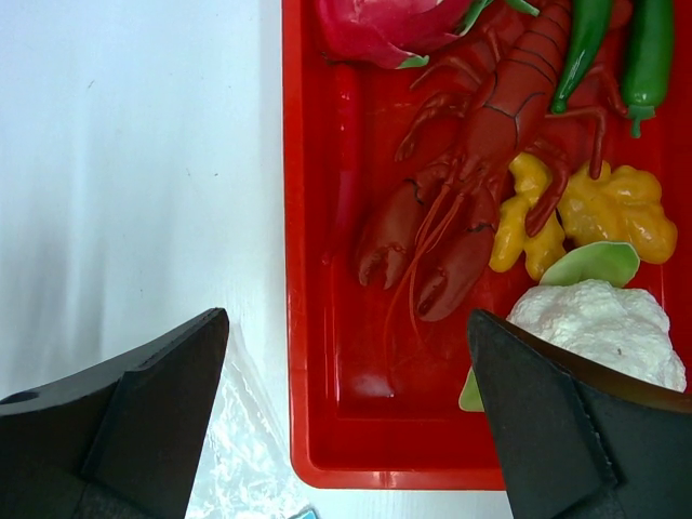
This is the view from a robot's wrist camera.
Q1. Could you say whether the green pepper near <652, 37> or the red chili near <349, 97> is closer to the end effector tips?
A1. The red chili

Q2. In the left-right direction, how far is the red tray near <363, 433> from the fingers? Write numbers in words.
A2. Twelve millimetres right

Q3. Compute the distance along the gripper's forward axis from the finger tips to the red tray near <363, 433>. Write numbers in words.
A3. Twenty-three millimetres

